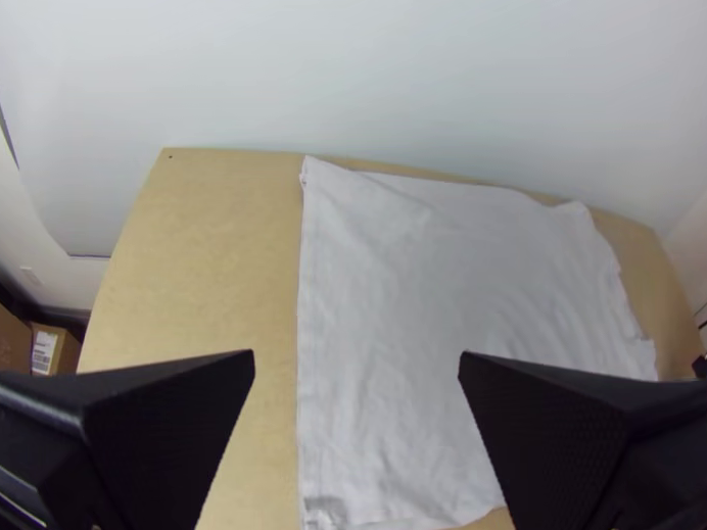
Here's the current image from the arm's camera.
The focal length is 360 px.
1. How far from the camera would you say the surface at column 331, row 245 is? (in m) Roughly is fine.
0.48
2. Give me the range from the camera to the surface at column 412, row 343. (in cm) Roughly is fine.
41
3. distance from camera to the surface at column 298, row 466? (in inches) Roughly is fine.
12
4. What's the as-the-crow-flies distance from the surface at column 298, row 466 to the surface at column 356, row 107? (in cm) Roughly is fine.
51
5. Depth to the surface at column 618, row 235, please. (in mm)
666
